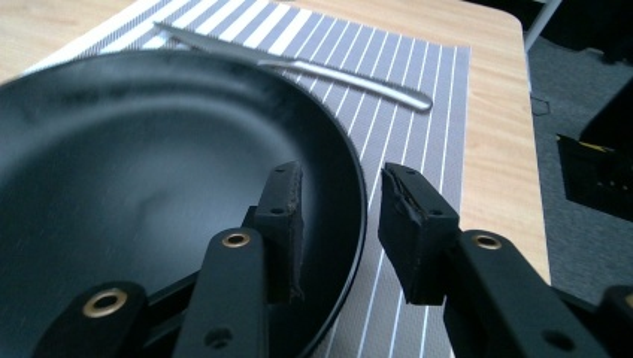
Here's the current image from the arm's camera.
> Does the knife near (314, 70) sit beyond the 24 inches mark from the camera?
No.
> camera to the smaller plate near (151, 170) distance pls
7.0 inches.
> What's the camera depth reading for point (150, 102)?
8.0 inches.
